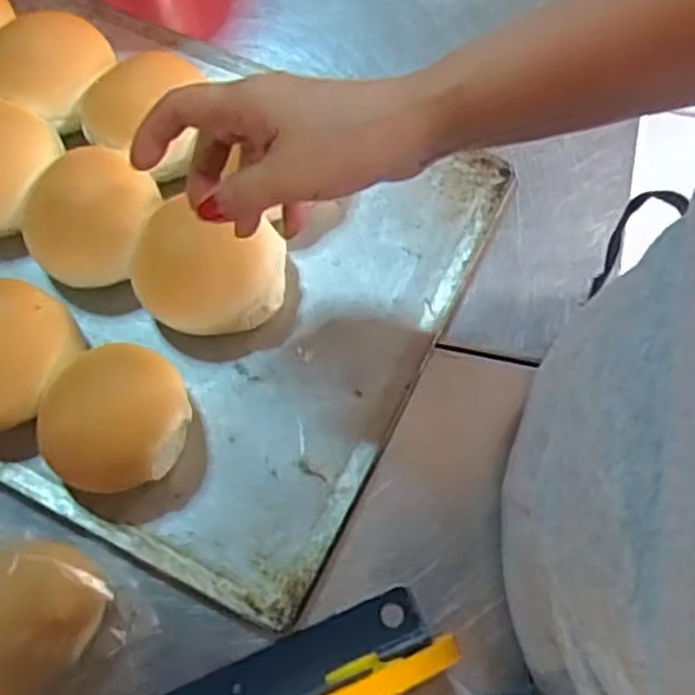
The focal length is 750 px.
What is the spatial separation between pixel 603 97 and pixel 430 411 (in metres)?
0.206

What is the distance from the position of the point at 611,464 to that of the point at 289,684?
0.258 meters

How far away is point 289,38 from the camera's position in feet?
1.804

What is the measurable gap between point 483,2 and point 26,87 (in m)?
0.324

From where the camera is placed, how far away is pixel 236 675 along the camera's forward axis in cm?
41.9

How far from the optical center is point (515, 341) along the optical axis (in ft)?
1.528

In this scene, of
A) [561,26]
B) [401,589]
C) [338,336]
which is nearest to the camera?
[561,26]

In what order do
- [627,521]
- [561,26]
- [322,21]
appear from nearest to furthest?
[627,521], [561,26], [322,21]

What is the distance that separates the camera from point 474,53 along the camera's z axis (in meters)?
0.313

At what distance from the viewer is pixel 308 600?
1.388 ft

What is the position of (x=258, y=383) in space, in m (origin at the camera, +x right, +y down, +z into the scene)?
(-0.055, 0.022, 0.466)

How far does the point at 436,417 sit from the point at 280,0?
33.7 centimetres

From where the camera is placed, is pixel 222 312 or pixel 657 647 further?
pixel 222 312

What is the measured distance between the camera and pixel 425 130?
1.050 ft

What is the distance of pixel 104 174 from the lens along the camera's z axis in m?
0.467

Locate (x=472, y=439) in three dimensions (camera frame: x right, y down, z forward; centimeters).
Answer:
(7.5, 5.6, 45.1)

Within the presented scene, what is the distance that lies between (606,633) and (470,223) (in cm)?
30.7

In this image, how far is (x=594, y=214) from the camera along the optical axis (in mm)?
488

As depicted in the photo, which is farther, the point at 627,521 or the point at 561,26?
the point at 561,26

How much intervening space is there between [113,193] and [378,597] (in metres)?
0.289

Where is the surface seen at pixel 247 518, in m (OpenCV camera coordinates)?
(-0.058, 0.100, 0.439)

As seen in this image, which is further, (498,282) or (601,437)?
(498,282)

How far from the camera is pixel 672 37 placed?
1.001ft
